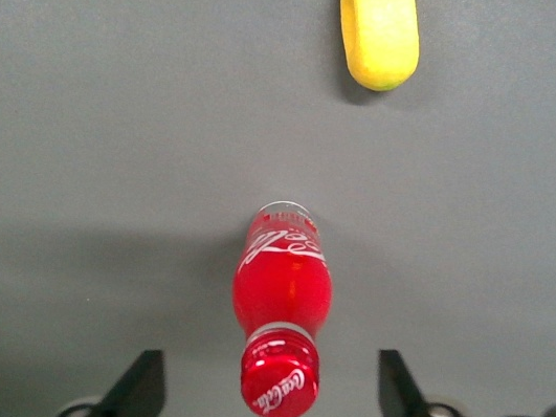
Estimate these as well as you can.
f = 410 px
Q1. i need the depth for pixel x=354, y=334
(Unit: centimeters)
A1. Approx. 33.1 cm

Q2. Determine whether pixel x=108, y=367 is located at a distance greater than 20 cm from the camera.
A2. Yes

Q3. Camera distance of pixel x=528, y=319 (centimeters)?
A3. Approx. 33.0 cm

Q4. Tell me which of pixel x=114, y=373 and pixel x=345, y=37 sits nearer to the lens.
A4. Pixel x=345, y=37

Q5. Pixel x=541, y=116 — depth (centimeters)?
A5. Approx. 29.4 cm

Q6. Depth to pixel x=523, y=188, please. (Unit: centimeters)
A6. Approx. 30.6 cm

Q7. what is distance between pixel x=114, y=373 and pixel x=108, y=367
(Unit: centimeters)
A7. Approx. 0.8 cm

